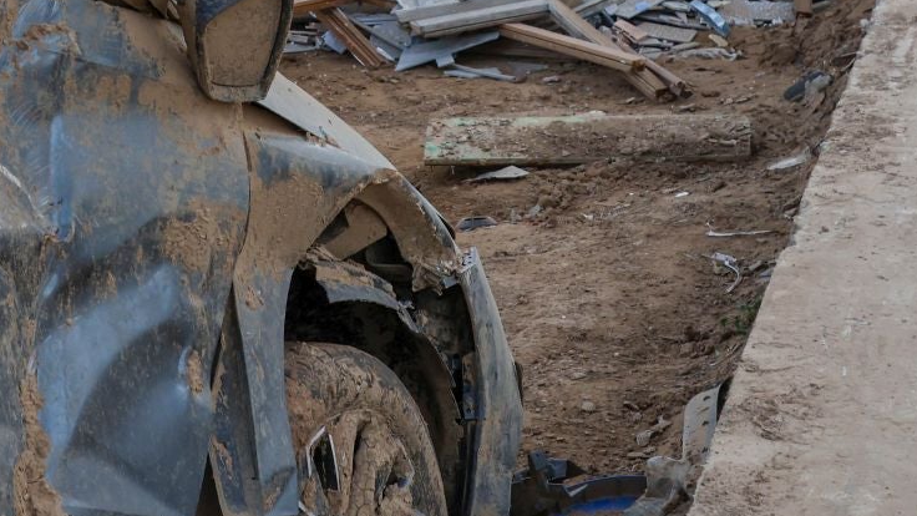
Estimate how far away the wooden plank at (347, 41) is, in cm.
960.9
